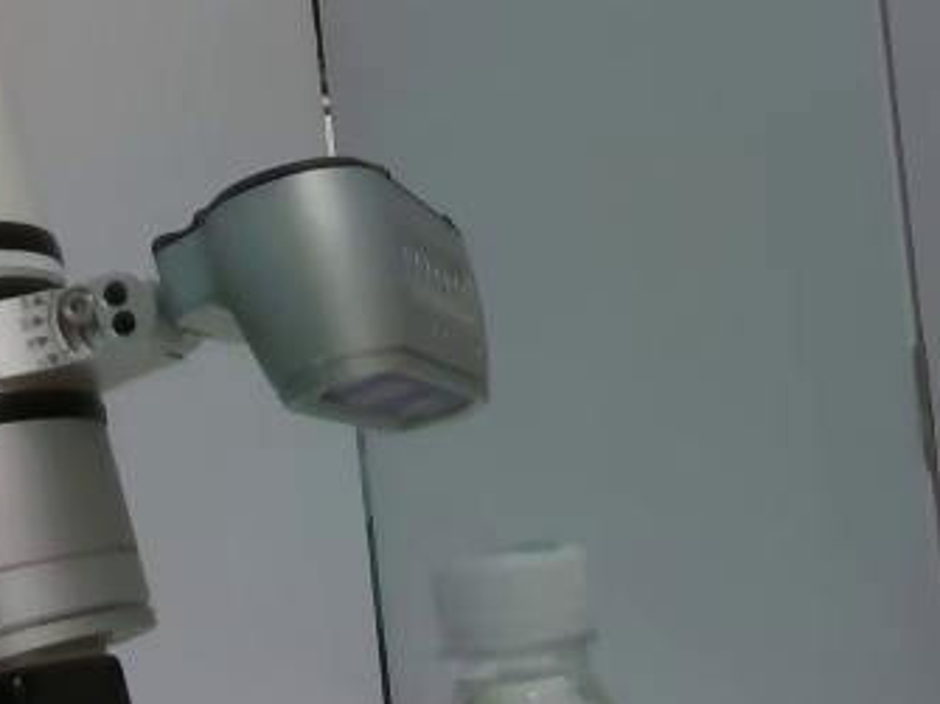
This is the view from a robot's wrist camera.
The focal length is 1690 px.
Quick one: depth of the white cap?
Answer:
33.0 centimeters
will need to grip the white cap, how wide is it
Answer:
1.9 centimeters
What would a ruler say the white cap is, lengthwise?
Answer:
2.9 centimeters
